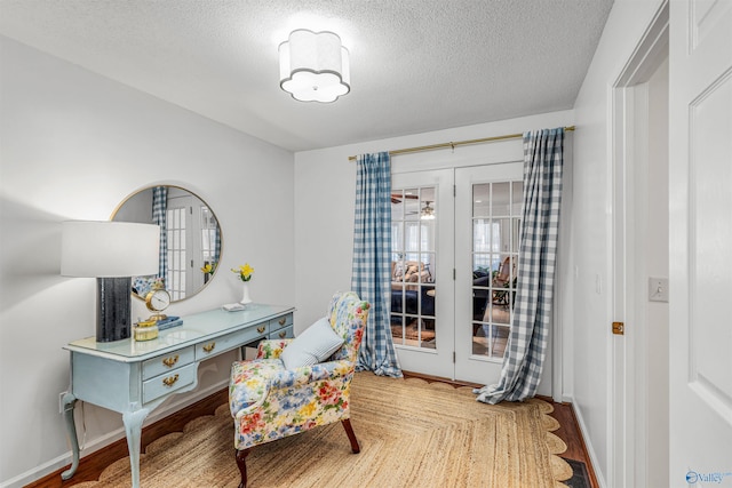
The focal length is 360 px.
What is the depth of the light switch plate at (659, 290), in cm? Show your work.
Edge pixels: (658, 277), (658, 302)
Real size ≈ 11.3 cm
Apparent size = 302 − 277 = 25 px
Distance = focal length × real size / apparent size = 360 × 11.3 / 25 = 162.7 cm
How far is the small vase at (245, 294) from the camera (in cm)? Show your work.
Edge pixels: (248, 281), (245, 304)
Real size ≈ 20.6 cm
Apparent size = √((248 − 245)² + (304 − 281)²) = 23 px
Distance = focal length × real size / apparent size = 360 × 20.6 / 23 = 322.4 cm
